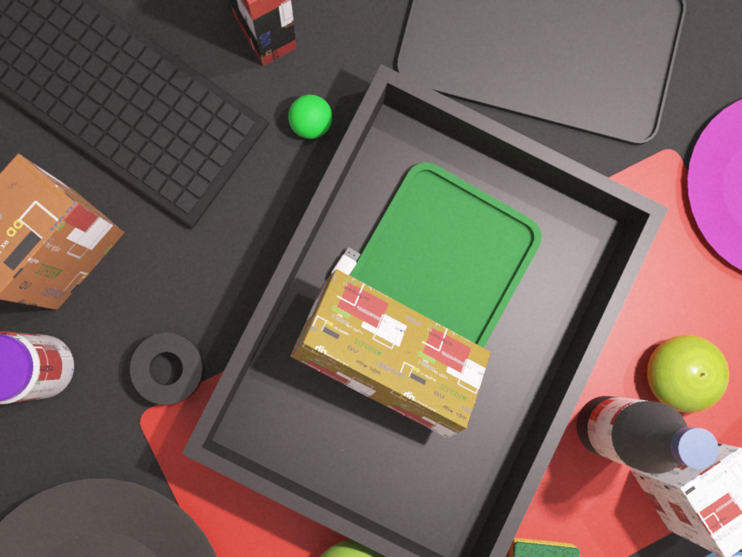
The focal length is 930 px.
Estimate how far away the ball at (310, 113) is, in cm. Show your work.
Physical size: about 4.1 cm
Edge pixels: (310, 95), (310, 138)
Size in the image = 138 - 95 = 43 px
Distance from the camera = focal length * physical size / size in the image = 930 * 4.1 / 43 = 88.7 cm
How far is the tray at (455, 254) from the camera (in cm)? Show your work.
Physical size: about 14.8 cm
Edge pixels: (384, 215), (516, 288)
Size in the image = sqrt((516 - 384)^2 + (288 - 215)^2) = 151 px
Distance from the camera = focal length * physical size / size in the image = 930 * 14.8 / 151 = 91.2 cm
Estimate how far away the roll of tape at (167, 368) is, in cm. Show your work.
Physical size: about 7.1 cm
Edge pixels: (130, 368), (204, 368)
Size in the image = 204 - 130 = 74 px
Distance from the camera = focal length * physical size / size in the image = 930 * 7.1 / 74 = 89.2 cm
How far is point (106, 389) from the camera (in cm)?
90.3
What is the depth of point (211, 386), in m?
0.91
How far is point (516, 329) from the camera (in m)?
0.92
